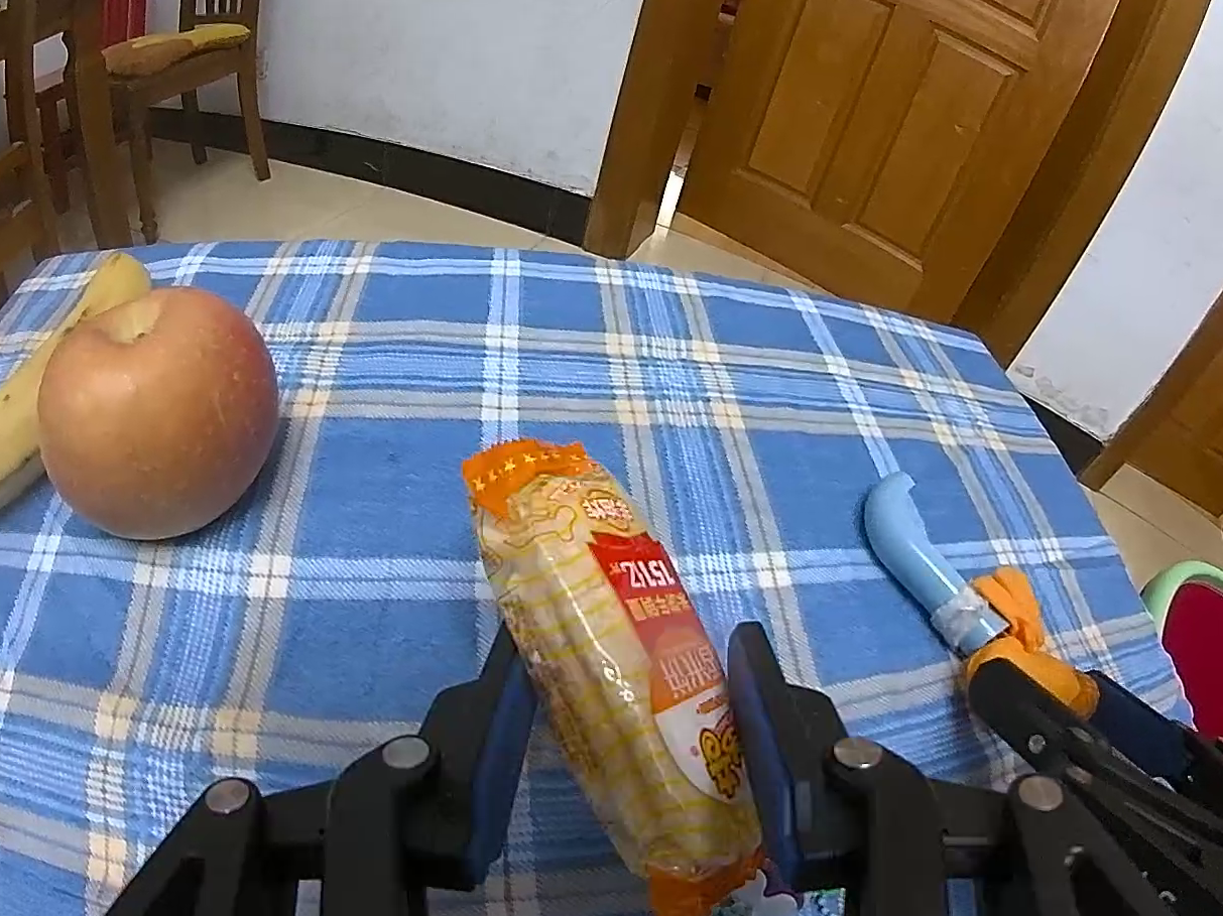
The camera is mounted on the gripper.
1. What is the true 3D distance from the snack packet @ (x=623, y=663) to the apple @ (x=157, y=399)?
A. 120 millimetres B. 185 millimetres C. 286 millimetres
A.
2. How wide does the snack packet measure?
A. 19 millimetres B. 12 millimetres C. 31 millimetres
C.
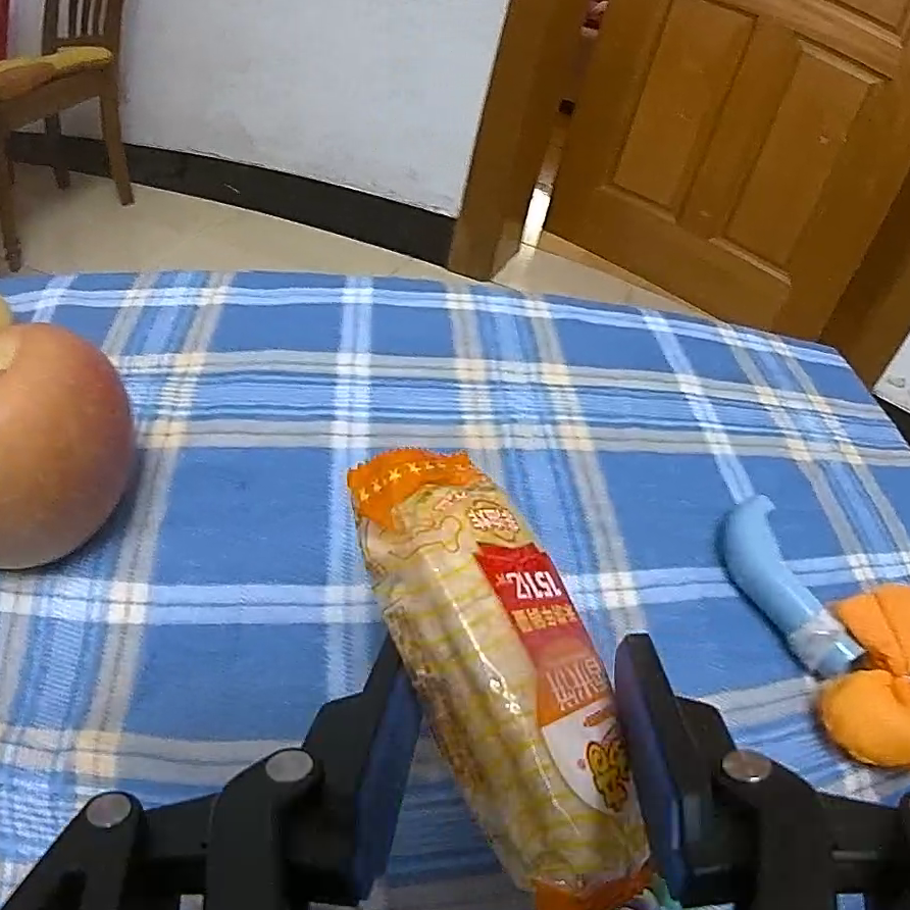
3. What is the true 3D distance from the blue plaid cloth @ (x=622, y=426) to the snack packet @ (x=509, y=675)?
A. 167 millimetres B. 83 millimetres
A.
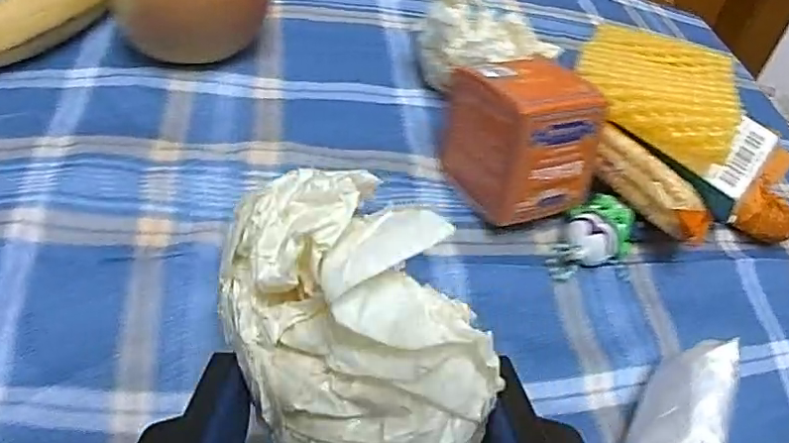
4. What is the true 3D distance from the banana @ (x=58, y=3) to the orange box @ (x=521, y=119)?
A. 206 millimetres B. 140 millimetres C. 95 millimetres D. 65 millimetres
A.
